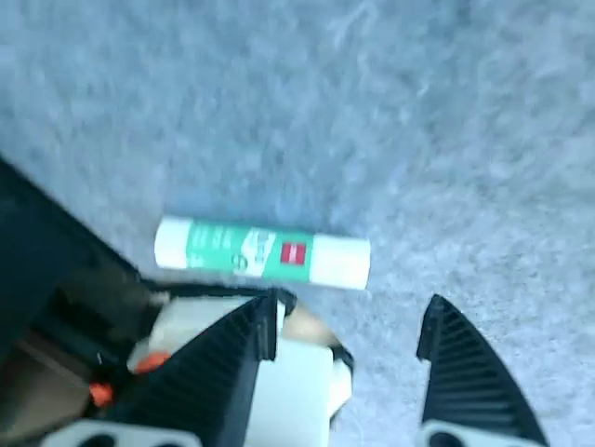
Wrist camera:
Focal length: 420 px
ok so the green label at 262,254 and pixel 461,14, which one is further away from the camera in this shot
green label at 262,254
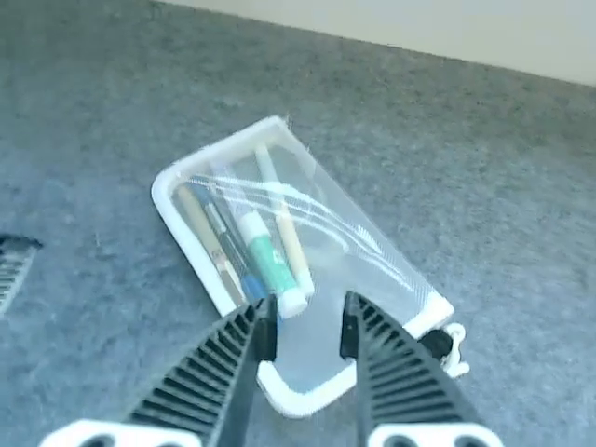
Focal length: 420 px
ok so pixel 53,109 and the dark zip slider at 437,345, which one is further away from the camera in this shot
pixel 53,109
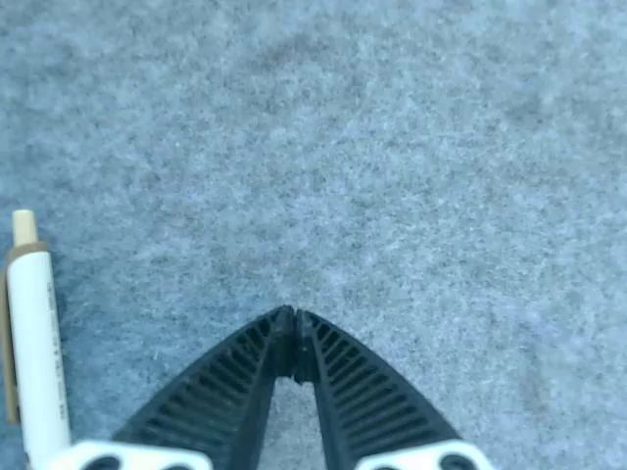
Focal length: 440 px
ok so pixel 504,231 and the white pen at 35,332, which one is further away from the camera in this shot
pixel 504,231
